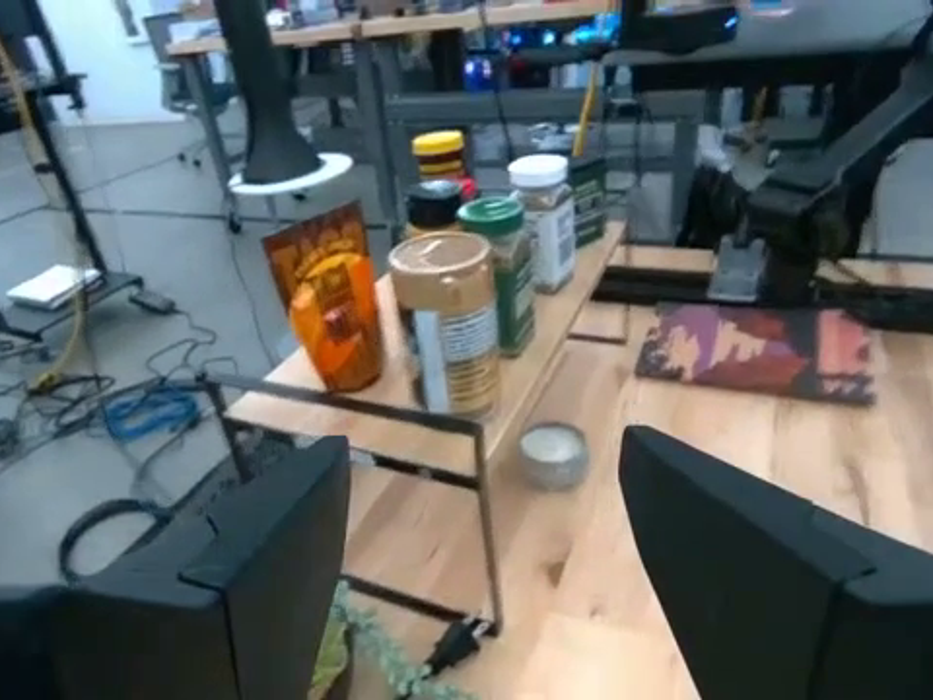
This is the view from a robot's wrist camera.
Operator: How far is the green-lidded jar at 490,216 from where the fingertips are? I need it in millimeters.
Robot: About 320 mm straight-line.
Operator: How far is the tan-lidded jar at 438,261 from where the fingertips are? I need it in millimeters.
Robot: About 247 mm straight-line.
